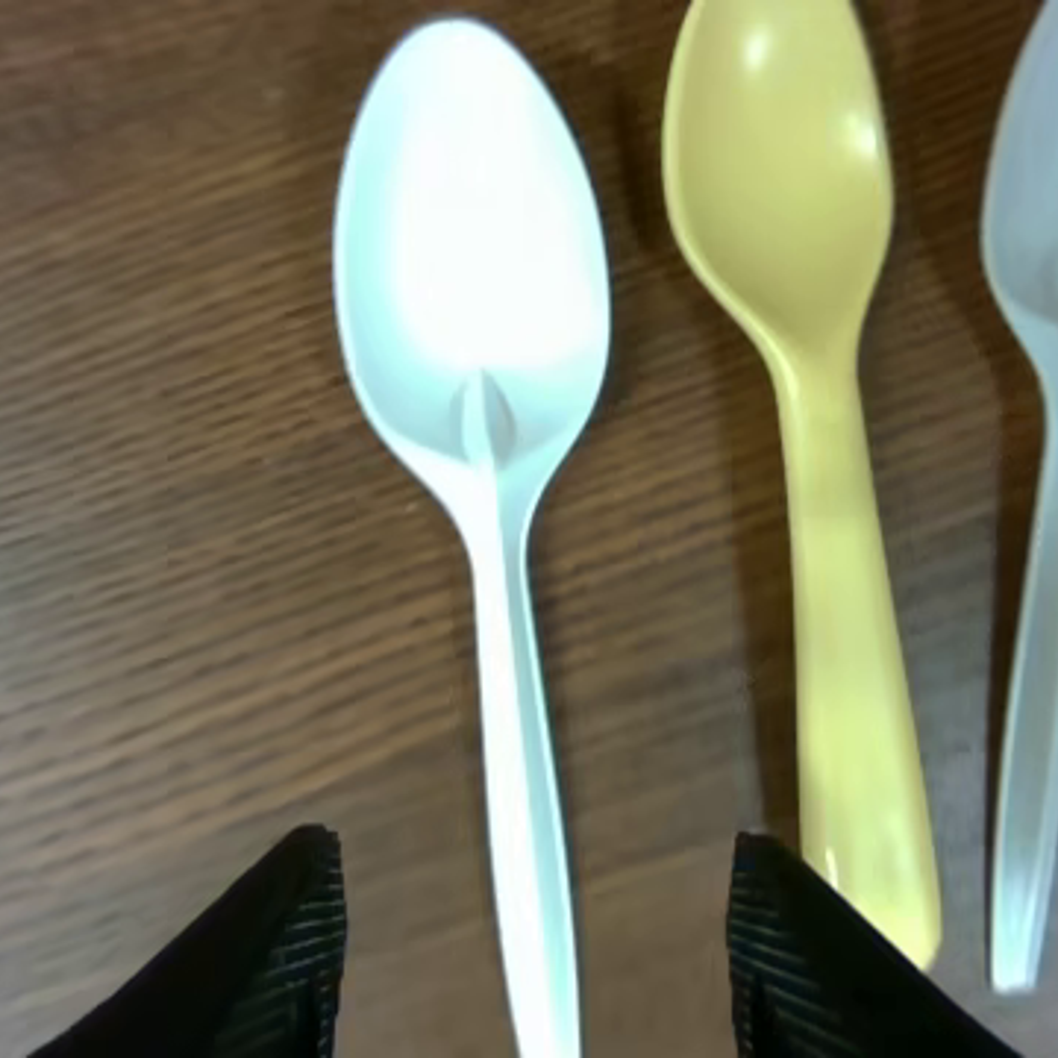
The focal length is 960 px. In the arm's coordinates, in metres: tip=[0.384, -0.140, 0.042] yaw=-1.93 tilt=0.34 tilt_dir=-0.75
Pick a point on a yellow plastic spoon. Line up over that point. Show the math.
Yellow plastic spoon: pixel (815, 412)
Where the gripper would land: (489, 712)
Offset right in the picture: about 0.047 m
Offset up in the picture: about 0.046 m
Picture right, in the arm's axes = (cos(yaw), sin(yaw)) = (cos(-1.93), sin(-1.93)) = (-0.352, -0.936)
Picture up, in the arm's axes = (-sin(yaw), cos(yaw)) = (0.936, -0.352)
Move = offset right * picture right + offset up * picture up = 0.047 * (-0.352, -0.936) + 0.046 * (0.936, -0.352) = (0.027, -0.060) m
Target = tip + move = (0.384, -0.140) + (0.027, -0.060) = (0.411, -0.200) m
Length of the move = sqrt(0.027^2 + (-0.060)^2) = 0.066 m
Lined up before moving (within 0.02 m)? 0.066 >= 0.02, so no
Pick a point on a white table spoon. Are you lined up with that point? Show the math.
White table spoon: pixel (480, 351)
Where the gripper would land: (489, 712)
Offset right in the picture: about -0.002 m
Offset up in the picture: about 0.055 m
Picture right, in the arm's axes = (cos(yaw), sin(yaw)) = (cos(-1.93), sin(-1.93)) = (-0.352, -0.936)
Picture up, in the arm's axes = (-sin(yaw), cos(yaw)) = (0.936, -0.352)
Move = offset right * picture right + offset up * picture up = -0.002 * (-0.352, -0.936) + 0.055 * (0.936, -0.352) = (0.052, -0.017) m
Target = tip + move = (0.384, -0.140) + (0.052, -0.017) = (0.436, -0.157) m
Length of the move = sqrt(0.052^2 + (-0.017)^2) = 0.055 m
Lined up (within 0.02 m)? 0.055 >= 0.02, so no
